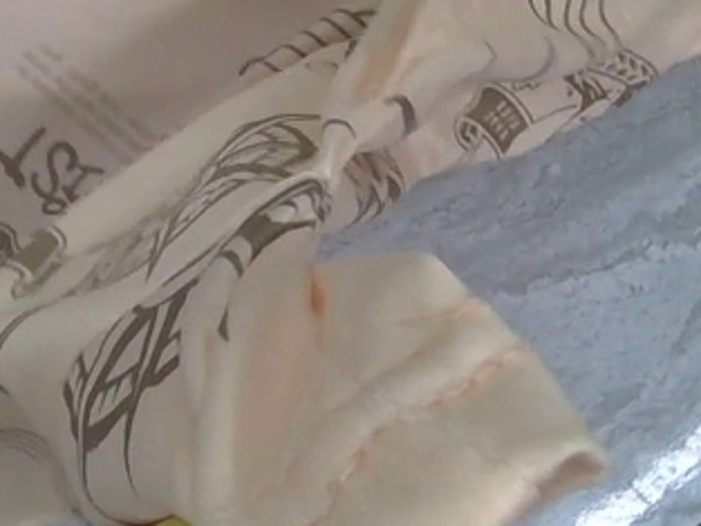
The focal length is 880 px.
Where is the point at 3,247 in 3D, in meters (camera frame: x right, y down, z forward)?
(-0.142, -0.006, 0.346)

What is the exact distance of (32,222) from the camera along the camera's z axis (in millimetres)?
348

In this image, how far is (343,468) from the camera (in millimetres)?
70

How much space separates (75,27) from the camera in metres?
0.359

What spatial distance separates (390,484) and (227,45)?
0.318 metres

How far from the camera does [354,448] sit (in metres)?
0.071

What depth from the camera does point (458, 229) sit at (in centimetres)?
36.2

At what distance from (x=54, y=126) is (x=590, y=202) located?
0.723 ft

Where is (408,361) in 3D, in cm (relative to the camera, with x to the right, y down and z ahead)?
(0.5, 0.8, 7.4)

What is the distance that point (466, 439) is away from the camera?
0.069m

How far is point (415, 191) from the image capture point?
0.363 metres

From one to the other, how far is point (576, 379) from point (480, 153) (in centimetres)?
9.5

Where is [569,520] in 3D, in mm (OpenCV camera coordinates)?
(82, 97, 350)

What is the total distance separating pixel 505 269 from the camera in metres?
0.361

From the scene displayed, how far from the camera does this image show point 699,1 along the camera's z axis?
1.175 ft

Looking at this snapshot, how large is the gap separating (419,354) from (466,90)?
0.256m
